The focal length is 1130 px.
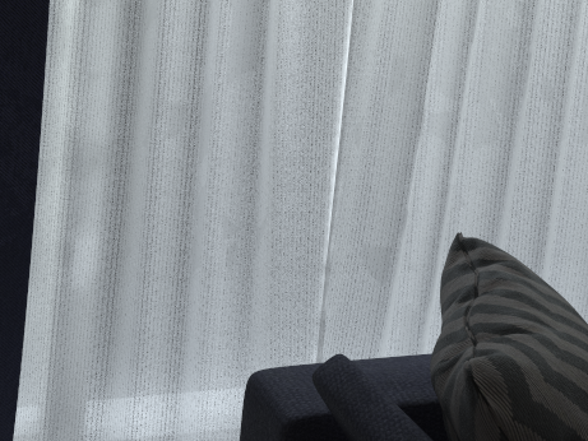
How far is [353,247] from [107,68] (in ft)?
2.15

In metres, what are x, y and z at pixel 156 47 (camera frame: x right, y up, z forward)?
(-0.26, 0.32, 2.09)

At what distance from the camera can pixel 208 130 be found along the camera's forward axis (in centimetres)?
217

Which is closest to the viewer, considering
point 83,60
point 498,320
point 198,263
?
point 498,320

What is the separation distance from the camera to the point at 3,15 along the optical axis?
6.22 feet

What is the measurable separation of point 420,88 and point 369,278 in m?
0.41

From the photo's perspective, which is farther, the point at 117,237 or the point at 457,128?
the point at 457,128

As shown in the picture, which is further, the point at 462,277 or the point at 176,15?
the point at 176,15

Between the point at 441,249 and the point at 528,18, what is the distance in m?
0.53

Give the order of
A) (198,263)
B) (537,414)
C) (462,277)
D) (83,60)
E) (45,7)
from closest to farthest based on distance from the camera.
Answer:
(537,414) → (462,277) → (45,7) → (83,60) → (198,263)

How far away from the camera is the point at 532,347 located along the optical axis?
51.5 inches

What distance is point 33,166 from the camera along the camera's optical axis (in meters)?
2.00

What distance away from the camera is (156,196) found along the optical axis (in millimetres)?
2181

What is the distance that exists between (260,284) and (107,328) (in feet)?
1.01

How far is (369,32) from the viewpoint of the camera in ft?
7.26

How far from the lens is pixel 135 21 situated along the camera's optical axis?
1.99 metres

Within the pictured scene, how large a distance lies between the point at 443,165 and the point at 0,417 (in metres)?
0.98

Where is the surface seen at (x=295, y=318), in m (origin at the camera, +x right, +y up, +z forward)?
(0.00, -0.19, 2.34)

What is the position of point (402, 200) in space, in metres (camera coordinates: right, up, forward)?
(0.22, 0.04, 2.30)

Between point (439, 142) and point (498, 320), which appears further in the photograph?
point (439, 142)

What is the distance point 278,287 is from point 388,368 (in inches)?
22.2

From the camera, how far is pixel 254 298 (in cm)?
226

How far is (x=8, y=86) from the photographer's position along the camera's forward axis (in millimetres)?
1936
